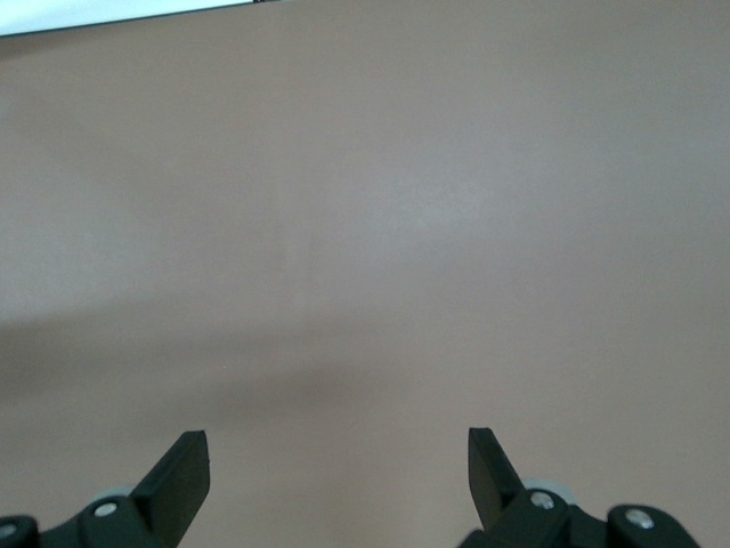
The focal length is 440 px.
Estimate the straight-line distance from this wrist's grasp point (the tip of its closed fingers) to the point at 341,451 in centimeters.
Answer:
52.8

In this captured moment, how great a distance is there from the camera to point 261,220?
2.074 feet

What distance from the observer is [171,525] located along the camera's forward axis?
124mm

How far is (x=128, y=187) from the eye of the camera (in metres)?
0.63

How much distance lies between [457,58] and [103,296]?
0.61 m

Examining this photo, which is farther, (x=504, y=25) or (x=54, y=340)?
(x=54, y=340)

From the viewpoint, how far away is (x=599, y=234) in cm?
62.1

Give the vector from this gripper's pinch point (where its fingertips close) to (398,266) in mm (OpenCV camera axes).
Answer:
(55, -73, 468)

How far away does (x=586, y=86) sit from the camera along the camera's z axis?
609mm

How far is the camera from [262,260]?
0.64 metres

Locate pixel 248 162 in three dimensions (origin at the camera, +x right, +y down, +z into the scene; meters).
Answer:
(-0.170, -0.161, 0.627)

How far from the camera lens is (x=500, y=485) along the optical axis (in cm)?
11.4

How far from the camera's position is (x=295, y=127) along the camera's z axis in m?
0.62

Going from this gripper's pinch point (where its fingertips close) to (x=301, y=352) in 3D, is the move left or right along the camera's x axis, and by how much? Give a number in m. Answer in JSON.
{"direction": "left", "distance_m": 0.086}

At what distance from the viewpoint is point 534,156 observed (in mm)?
617

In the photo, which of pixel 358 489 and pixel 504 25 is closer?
pixel 504 25

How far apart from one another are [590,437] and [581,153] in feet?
1.34

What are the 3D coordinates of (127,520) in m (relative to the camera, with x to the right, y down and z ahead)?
(-0.056, 0.056, 0.101)

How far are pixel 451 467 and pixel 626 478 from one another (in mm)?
259

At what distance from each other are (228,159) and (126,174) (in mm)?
152

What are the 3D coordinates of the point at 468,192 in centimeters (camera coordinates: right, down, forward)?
(14.2, -11.8, 62.3)

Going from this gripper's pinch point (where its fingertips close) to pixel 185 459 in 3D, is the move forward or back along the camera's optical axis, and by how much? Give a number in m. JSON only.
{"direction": "back", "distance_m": 0.032}

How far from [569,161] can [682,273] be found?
0.747 feet

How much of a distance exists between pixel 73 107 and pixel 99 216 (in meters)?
0.16
